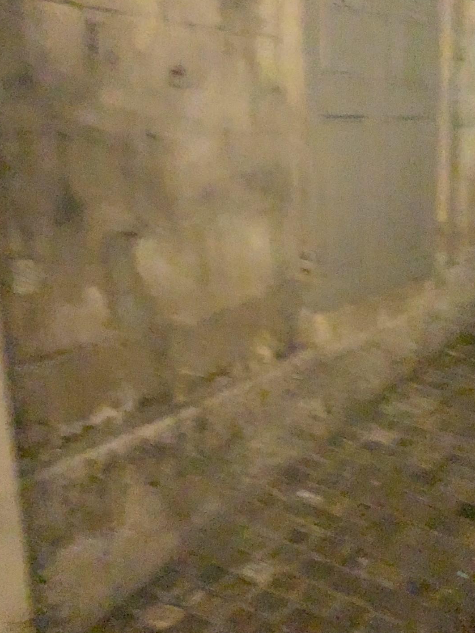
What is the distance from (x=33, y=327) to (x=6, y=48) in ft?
2.31

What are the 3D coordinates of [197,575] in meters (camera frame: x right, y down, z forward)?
(-0.12, 0.80, 2.23)

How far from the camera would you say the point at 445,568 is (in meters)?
2.21

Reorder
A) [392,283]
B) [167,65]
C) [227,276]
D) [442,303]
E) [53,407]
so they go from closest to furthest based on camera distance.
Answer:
[53,407]
[167,65]
[227,276]
[392,283]
[442,303]

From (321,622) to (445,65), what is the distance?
2.95 meters

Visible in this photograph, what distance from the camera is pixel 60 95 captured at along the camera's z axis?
73.8 inches

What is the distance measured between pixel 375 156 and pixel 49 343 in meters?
1.94

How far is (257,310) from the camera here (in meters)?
2.69

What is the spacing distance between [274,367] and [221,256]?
0.56 meters

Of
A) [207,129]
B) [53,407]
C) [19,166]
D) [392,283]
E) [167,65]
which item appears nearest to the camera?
[19,166]

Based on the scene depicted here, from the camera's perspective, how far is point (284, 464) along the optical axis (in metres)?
2.80

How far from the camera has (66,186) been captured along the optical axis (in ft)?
6.34

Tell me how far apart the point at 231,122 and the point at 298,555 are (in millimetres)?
1455

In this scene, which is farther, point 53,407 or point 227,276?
point 227,276

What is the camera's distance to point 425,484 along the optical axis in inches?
103

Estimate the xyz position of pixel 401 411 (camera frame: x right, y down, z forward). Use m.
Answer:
(0.72, 0.41, 3.14)

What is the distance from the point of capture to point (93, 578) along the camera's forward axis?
214 centimetres

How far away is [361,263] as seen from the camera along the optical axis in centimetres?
328

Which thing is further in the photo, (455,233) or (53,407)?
(455,233)

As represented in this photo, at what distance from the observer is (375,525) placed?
7.94ft

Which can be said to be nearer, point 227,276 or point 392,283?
point 227,276

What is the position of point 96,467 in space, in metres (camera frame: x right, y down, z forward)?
(-0.42, 0.45, 2.12)

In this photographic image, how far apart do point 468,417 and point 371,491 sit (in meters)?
0.72
